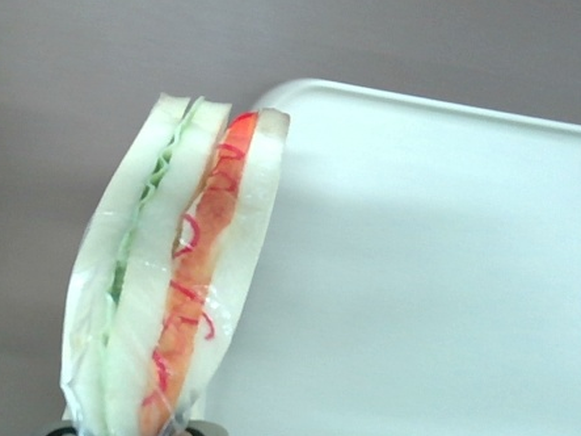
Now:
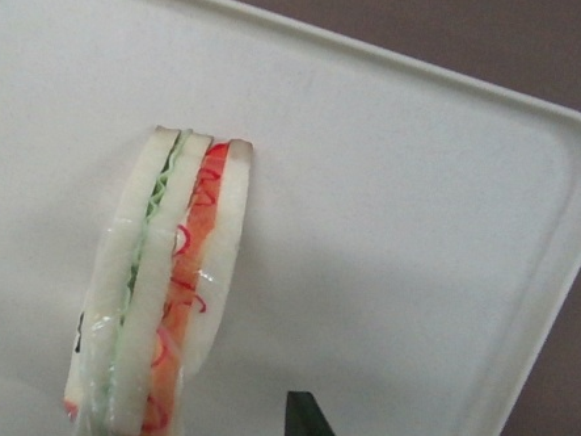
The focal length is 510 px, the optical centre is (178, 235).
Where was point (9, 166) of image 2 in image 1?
[409, 274]
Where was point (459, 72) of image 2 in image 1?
out of view
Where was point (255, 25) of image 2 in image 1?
out of view
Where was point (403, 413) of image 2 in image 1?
out of view
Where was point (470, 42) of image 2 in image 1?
out of view
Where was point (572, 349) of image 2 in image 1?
out of view
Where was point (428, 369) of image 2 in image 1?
out of view
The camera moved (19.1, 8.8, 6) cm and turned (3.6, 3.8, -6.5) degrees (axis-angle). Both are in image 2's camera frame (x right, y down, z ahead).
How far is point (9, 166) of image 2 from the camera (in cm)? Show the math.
Same point in image 1: (409, 274)
Lens distortion: small
Without the rotation = (409, 274) rotated by (-3.6, -3.8, 6.5) degrees = (364, 328)
Disparity in x = 364 − 9 = 355 px
Pixels from centre = 364 − 178 = 186 px
Depth = (focal length × move right − pixels from centre × move ahead) ÷ disparity = (510 × 19.1 − 186 × 6) ÷ 355 = (9741 − 1116) ÷ 355 = 8625 ÷ 355 = 24.3 cm
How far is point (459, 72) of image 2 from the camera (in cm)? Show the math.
Same point in image 1: out of view, so can't triangulate
Depth ≈ 22.5 cm
